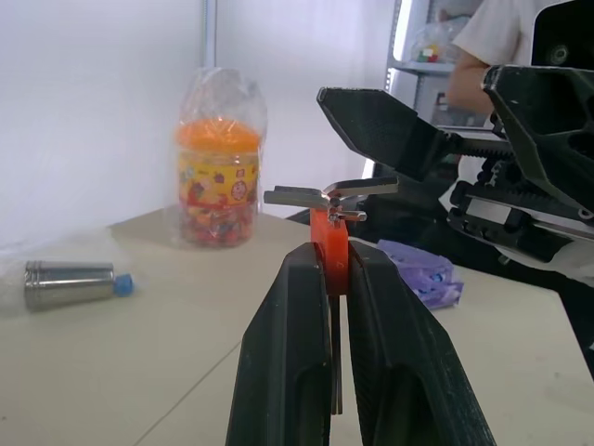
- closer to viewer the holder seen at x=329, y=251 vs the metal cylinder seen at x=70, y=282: holder
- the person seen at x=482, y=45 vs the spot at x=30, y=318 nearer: spot at x=30, y=318
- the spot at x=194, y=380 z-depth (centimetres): 36
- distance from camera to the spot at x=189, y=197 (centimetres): 60
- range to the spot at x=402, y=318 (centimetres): 7
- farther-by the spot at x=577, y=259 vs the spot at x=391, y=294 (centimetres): 9
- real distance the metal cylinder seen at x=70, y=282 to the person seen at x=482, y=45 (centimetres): 85
